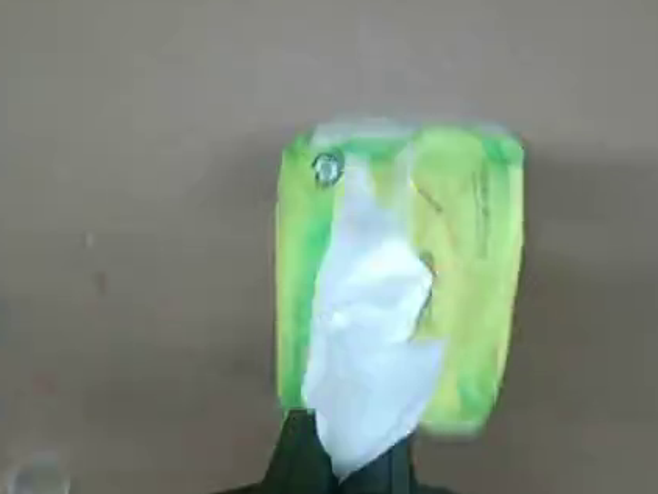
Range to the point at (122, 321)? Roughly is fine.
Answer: 341 mm or so.
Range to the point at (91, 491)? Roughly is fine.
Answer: 363 mm or so.
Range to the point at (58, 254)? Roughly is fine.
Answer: 340 mm or so.
